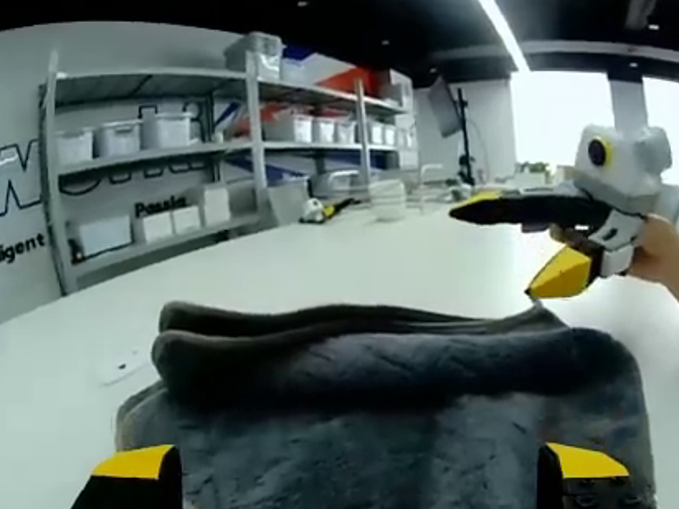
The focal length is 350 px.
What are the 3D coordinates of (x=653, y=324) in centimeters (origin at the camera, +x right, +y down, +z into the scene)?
(33.9, 6.3, 25.9)

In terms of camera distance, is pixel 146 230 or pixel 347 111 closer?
pixel 146 230

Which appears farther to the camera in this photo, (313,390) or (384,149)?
(384,149)

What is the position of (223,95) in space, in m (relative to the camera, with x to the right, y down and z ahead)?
(-1.024, -1.432, 2.768)

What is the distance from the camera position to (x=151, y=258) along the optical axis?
93.77 inches

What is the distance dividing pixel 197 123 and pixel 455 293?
9.542ft

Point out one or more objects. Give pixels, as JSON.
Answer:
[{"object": "broad white table", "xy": [20, 382]}, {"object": "bright windows", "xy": [549, 118]}]

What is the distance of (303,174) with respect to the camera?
3.712m

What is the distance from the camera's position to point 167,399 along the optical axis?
222mm

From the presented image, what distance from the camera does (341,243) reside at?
81.1 cm

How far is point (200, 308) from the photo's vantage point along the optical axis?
204mm

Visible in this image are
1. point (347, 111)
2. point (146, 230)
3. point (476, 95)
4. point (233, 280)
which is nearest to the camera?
point (233, 280)

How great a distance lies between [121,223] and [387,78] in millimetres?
4280

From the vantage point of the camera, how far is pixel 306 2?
105.38 inches

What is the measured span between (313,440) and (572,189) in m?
0.284

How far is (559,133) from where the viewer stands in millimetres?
4720

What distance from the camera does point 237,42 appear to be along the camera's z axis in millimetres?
2495

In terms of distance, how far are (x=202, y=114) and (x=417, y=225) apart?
252.4 cm
